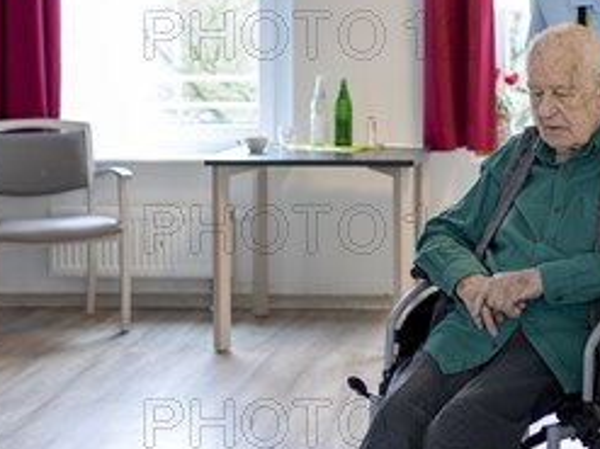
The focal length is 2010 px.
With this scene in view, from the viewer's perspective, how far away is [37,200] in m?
7.77

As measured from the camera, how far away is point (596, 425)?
3.29 metres

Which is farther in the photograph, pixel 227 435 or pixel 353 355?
pixel 353 355

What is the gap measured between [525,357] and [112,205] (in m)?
4.48

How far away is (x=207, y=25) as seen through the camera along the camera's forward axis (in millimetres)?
7783

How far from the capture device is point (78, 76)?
788 centimetres

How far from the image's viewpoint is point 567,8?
13.5 feet

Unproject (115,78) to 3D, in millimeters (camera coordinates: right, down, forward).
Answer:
(-717, -566, 7873)

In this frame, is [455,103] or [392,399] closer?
[392,399]

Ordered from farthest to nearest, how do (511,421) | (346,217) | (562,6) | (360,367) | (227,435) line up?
(346,217), (360,367), (227,435), (562,6), (511,421)

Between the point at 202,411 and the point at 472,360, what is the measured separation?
7.64 ft

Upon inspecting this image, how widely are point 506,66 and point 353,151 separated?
3.07 ft

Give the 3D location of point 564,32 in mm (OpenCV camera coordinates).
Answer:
(470, -340, 3559)

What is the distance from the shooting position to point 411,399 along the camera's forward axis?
3.43 metres

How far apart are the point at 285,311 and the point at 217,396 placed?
1693 mm

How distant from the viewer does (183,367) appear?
21.2 feet

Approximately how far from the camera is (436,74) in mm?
7385

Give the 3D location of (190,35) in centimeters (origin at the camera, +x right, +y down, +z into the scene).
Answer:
(-42, -73, 779)

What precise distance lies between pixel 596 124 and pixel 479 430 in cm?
65

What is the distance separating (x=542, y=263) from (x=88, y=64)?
14.8 feet

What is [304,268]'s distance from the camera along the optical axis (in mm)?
7665

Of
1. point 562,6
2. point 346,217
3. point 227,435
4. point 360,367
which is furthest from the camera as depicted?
point 346,217

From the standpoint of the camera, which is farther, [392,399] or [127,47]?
[127,47]
